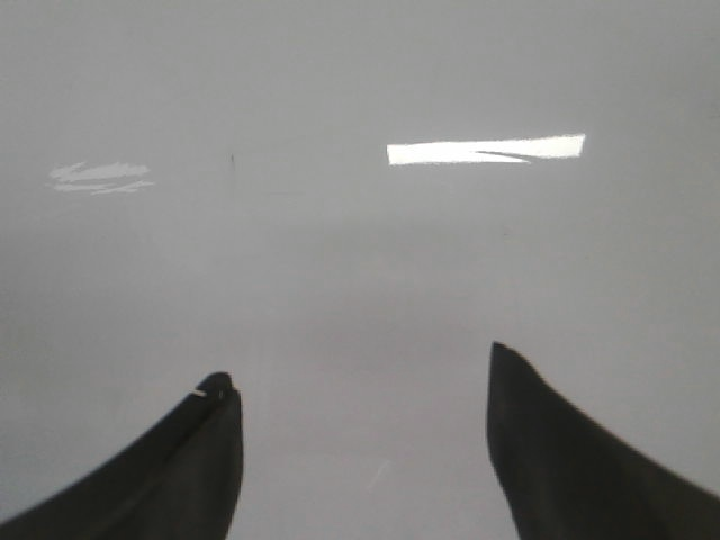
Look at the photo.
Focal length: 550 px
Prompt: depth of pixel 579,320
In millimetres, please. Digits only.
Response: 384

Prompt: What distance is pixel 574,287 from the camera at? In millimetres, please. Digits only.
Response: 382

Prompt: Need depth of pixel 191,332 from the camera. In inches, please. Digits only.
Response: 16.6

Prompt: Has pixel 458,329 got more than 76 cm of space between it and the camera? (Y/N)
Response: N

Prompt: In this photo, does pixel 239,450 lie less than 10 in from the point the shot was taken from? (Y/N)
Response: Y

